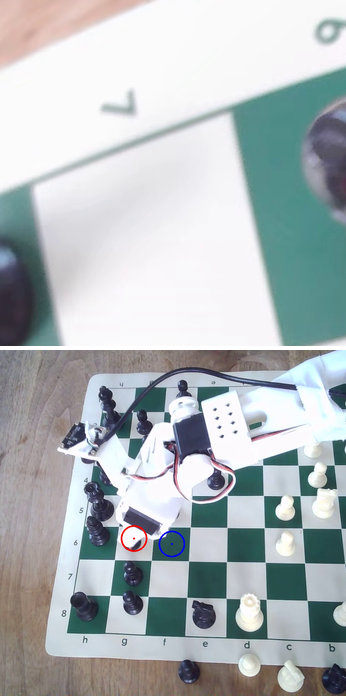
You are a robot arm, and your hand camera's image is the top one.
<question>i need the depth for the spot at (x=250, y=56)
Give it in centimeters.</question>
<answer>13.8</answer>
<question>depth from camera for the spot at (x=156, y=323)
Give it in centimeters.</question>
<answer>14.1</answer>
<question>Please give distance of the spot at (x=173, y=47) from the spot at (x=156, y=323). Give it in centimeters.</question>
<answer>4.3</answer>
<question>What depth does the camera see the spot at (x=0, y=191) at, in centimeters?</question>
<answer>15.7</answer>
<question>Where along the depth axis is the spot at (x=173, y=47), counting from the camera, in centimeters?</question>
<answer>14.4</answer>
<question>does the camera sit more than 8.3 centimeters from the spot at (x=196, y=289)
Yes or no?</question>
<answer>yes</answer>
